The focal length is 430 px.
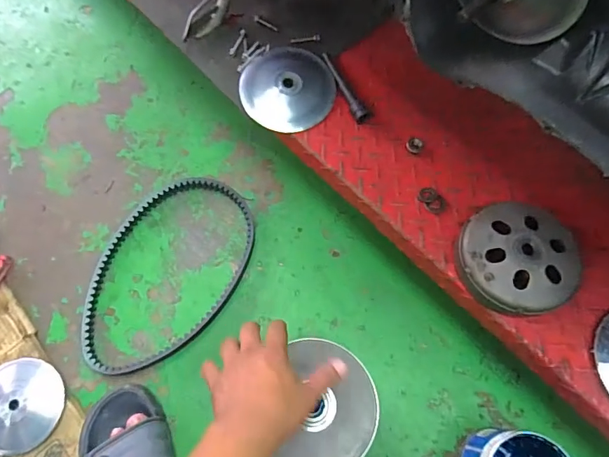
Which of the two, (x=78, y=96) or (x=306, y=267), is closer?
(x=306, y=267)

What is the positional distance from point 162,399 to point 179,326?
102 millimetres

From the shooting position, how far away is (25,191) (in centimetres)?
70.1

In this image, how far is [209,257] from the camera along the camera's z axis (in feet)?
2.205

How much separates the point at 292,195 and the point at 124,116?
0.347 metres

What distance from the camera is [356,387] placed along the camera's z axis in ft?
1.735

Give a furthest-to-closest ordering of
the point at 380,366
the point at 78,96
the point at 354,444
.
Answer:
the point at 78,96
the point at 380,366
the point at 354,444

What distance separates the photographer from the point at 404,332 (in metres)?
0.633

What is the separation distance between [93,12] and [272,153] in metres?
0.503

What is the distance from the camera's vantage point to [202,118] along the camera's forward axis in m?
0.769

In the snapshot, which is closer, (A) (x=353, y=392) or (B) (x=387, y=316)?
(A) (x=353, y=392)

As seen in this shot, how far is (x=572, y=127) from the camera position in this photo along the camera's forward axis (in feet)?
1.406

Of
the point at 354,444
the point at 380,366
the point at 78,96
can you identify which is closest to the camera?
the point at 354,444

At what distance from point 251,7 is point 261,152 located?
0.228m

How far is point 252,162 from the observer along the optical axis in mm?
740

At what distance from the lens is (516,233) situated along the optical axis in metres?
0.497

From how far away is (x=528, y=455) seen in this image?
0.564 m

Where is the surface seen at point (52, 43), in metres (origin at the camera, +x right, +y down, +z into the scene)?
(-0.498, -0.366, 0.813)

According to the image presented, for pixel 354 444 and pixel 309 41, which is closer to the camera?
pixel 354 444

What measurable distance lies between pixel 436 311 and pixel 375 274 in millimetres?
103

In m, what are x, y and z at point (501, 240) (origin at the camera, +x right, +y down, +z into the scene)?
(0.221, 0.013, 0.497)

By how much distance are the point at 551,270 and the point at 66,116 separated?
79.2 cm

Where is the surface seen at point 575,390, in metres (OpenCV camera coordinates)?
(0.290, 0.174, 0.480)
